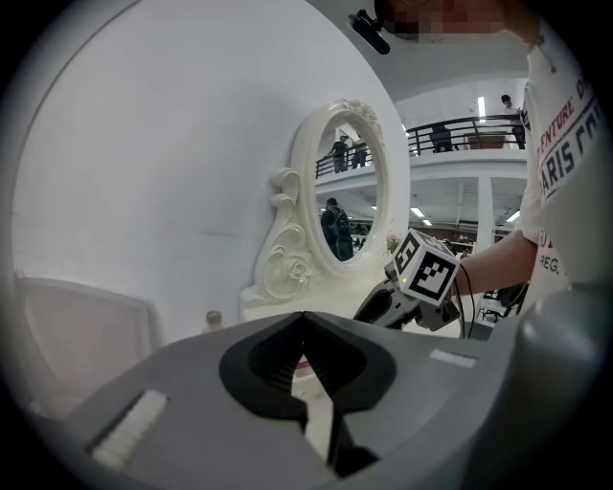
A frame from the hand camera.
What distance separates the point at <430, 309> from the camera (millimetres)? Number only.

151

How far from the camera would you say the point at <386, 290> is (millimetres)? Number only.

230

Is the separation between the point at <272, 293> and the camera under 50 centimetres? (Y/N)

Y.

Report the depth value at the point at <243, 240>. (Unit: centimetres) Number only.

31.1

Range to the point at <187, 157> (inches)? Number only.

8.6

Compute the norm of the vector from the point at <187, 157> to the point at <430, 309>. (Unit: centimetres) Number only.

48.9

